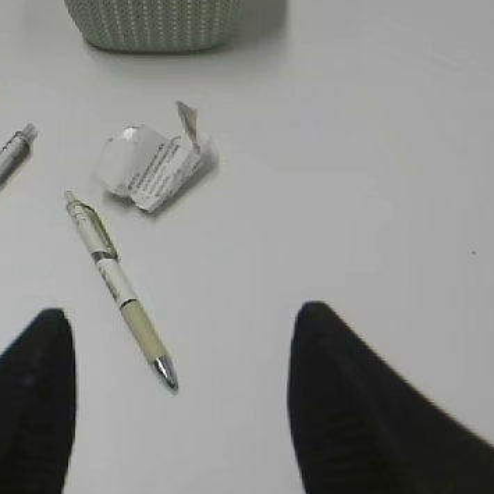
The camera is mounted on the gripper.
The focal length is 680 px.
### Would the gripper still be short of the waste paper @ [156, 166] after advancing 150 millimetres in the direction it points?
yes

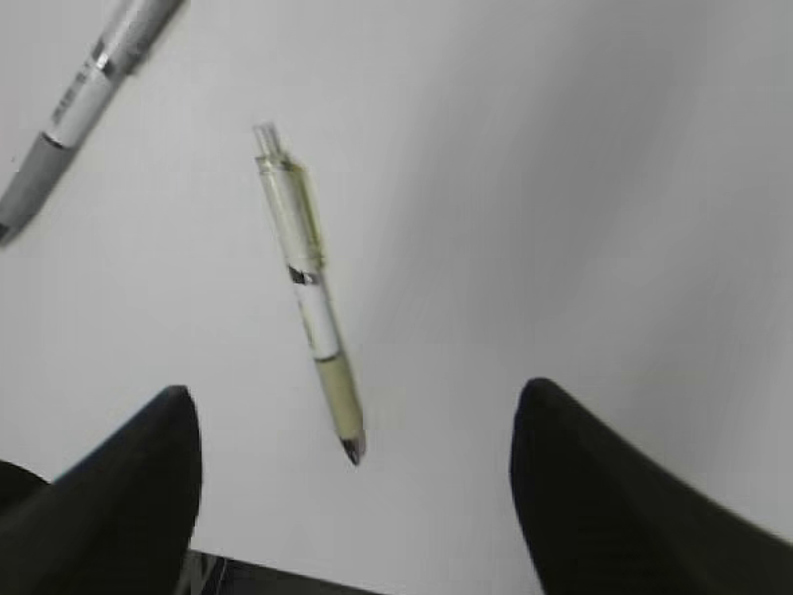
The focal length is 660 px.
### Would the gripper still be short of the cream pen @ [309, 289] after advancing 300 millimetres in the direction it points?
no

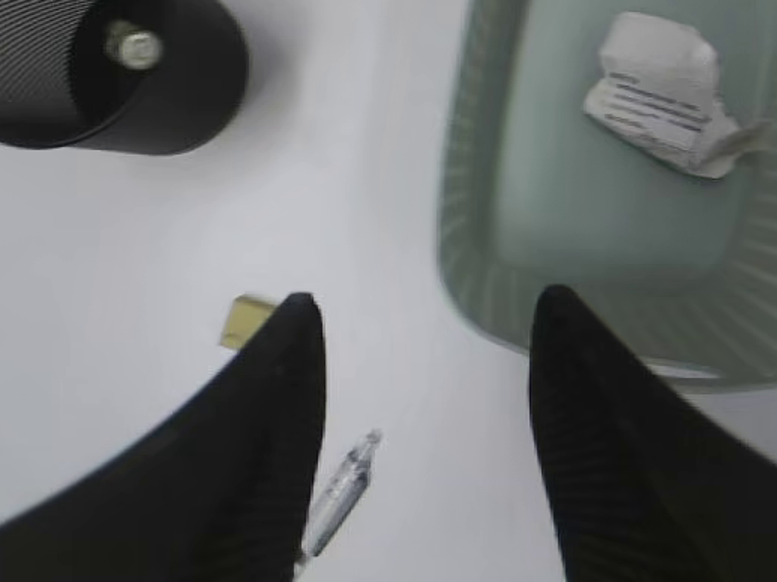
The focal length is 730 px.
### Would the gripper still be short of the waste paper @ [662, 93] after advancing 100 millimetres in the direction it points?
yes

